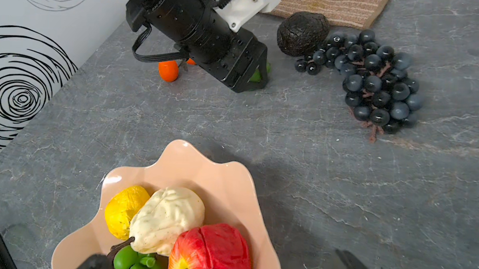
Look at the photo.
Which way do we move the cream pear to line it up with the gripper, right or left in the photo?
A: right
B: left
Answer: A
Is the red apple more than 19 cm from the gripper's fingertips in a straight line?
A: Yes
B: No
Answer: B
Given the cream pear, is the red apple down or up from it in the picture?
A: up
B: down
Answer: B
